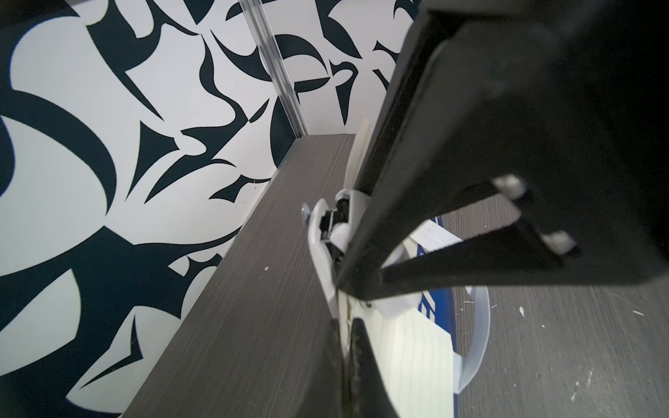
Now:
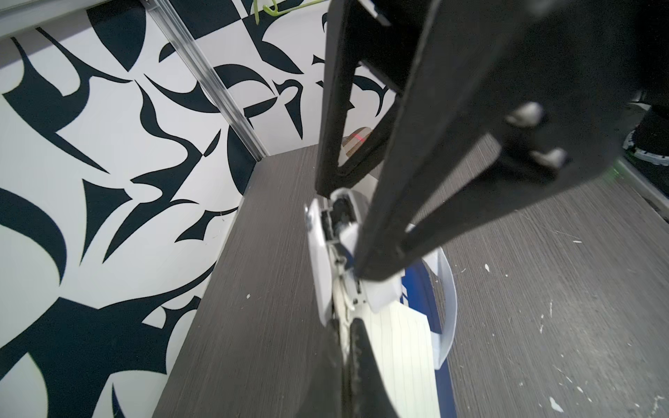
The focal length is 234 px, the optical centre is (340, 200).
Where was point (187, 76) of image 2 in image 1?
[248, 39]
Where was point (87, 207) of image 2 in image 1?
[140, 148]
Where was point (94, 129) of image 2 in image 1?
[159, 74]
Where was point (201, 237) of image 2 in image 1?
[232, 200]
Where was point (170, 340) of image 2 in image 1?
[189, 289]
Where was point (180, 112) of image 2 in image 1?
[236, 74]
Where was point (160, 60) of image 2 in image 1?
[227, 18]
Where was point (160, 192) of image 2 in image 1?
[204, 148]
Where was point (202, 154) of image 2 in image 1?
[248, 119]
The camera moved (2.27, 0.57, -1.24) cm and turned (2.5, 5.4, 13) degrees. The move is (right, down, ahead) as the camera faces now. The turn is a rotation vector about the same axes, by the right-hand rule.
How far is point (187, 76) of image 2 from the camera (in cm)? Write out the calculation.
Same point in image 1: (248, 39)
Lens distortion: small, but non-square pixels can throw off triangulation
Estimated depth ~ 54.4 cm
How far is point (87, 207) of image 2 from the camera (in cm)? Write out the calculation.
Same point in image 1: (140, 148)
Lens distortion: small
Corrected for the turn = (140, 148) rotated by (-2.5, -5.4, -13) degrees = (93, 207)
Shift in x = 93 - 87 = 6 px, too small to triangulate
Estimated depth ~ 33.9 cm
